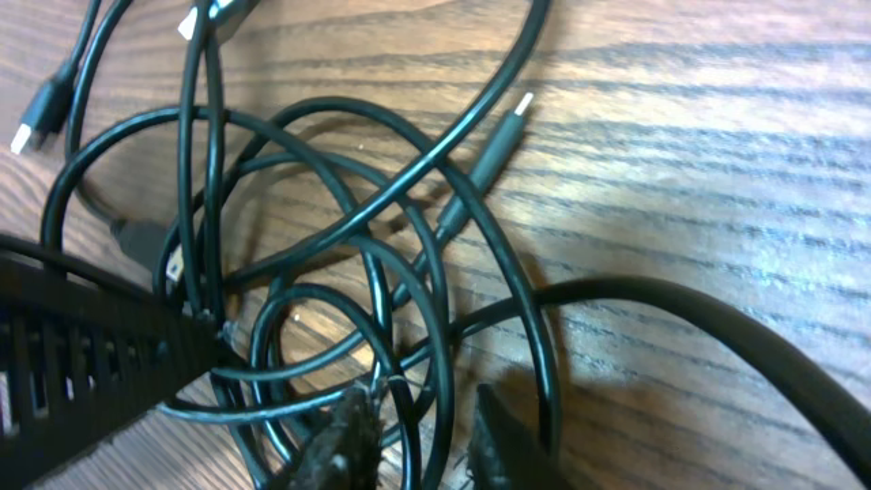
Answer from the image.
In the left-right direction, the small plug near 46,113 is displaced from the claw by 0.188 m to the left.
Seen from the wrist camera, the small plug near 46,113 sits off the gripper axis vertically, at 0.040 m up.
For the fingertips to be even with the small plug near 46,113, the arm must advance 0.146 m.
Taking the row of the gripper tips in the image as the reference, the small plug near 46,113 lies above it.
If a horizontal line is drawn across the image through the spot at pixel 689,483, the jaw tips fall above it.
